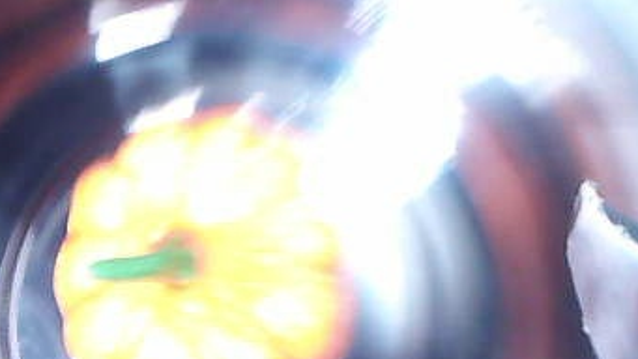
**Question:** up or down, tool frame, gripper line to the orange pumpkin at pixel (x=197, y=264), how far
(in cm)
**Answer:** The gripper-frame vertical offset from the gripper line to the orange pumpkin at pixel (x=197, y=264) comes out to 4.8 cm down.

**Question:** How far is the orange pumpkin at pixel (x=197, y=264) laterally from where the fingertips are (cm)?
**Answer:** Measured left/right from the fingertips, the orange pumpkin at pixel (x=197, y=264) sits 1.9 cm to the left.

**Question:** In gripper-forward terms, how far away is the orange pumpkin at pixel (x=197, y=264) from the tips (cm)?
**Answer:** Counting only the direction the gripper points, the orange pumpkin at pixel (x=197, y=264) is ahead of the jaw tips by 5.5 cm.

